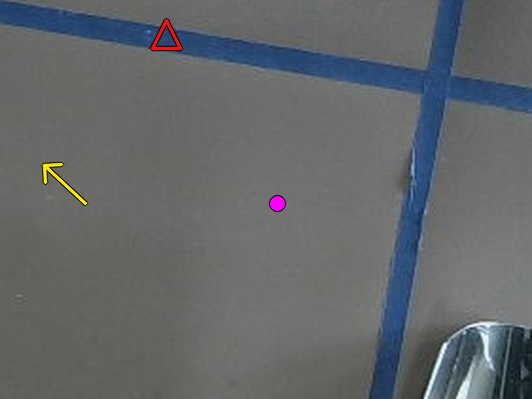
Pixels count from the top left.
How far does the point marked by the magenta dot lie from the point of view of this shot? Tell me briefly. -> 0.370 m or so.
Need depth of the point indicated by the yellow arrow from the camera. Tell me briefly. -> Looks like 0.371 m.
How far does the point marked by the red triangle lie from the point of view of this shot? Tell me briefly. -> Depth: 0.377 m.
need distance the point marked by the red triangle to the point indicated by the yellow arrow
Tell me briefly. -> Somewhere around 0.075 m.
